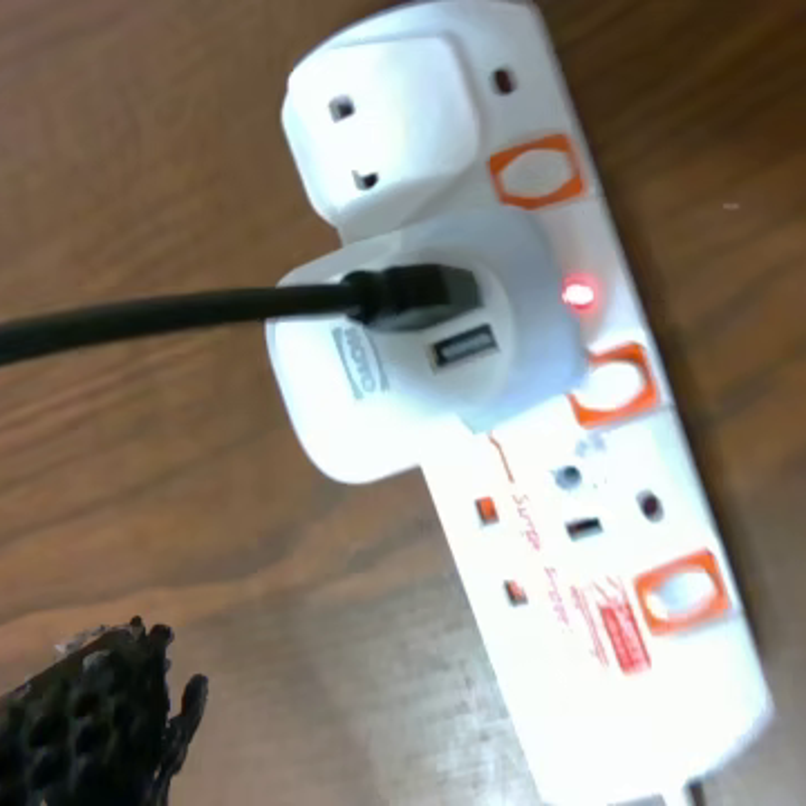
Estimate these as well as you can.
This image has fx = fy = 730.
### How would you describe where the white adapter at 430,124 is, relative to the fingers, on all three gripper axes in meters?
Left by 0.017 meters, up by 0.059 meters and forward by 0.112 meters

